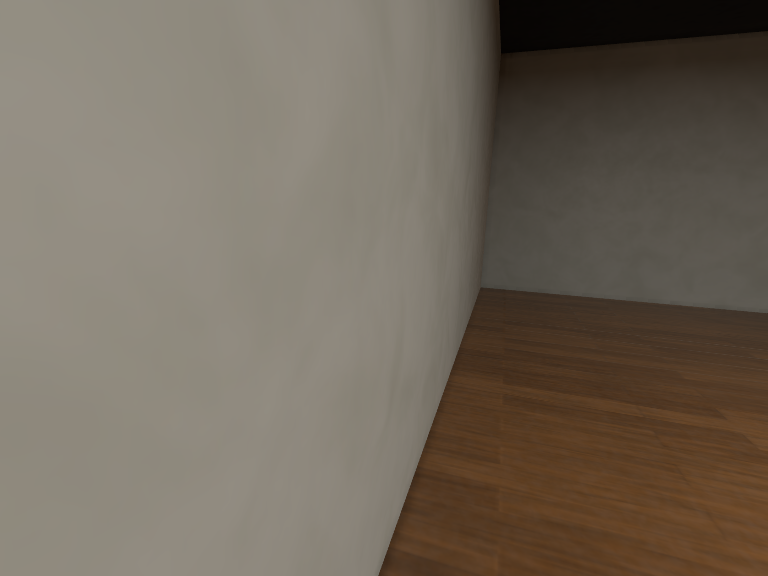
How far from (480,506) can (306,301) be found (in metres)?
1.278

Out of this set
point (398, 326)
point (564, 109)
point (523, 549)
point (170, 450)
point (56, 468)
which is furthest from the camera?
point (564, 109)

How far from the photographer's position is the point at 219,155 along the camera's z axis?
36.4cm

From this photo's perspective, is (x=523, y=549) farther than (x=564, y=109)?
No

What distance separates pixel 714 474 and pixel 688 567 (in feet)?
2.135

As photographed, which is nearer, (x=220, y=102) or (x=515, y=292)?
(x=220, y=102)

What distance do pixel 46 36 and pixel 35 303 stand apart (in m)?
0.159

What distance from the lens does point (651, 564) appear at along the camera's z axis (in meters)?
1.210

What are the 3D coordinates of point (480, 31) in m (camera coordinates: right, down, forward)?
(0.613, -1.631, 2.397)

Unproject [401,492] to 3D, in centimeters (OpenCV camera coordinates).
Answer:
(6.3, 74.0, 136.4)

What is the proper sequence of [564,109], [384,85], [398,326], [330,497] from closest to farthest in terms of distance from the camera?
1. [330,497]
2. [384,85]
3. [398,326]
4. [564,109]

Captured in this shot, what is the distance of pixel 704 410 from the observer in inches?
86.34

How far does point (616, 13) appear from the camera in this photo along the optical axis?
3.829m

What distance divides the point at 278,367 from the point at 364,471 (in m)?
0.539

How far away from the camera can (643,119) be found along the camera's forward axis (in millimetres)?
4564

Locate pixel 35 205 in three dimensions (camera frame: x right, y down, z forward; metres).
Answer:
(-0.209, -0.049, 0.226)

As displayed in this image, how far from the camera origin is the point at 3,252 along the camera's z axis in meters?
0.214

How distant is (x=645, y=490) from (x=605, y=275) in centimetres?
406.6

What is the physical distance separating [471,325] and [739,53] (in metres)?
4.320

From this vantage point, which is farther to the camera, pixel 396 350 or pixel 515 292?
pixel 515 292

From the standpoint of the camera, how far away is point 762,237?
4.428 metres

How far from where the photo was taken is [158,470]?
1.083ft

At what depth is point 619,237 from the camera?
4874 millimetres
